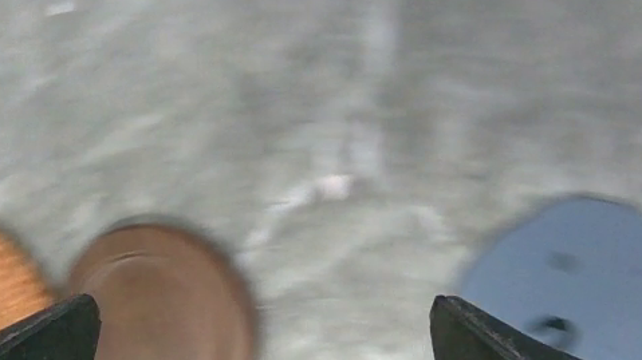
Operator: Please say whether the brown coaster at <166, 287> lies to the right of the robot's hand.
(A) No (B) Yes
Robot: A
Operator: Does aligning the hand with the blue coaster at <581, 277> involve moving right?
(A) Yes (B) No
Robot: A
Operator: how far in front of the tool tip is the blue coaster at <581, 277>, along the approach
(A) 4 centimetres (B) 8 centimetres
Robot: A
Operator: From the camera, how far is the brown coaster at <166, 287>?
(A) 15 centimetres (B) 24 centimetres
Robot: B
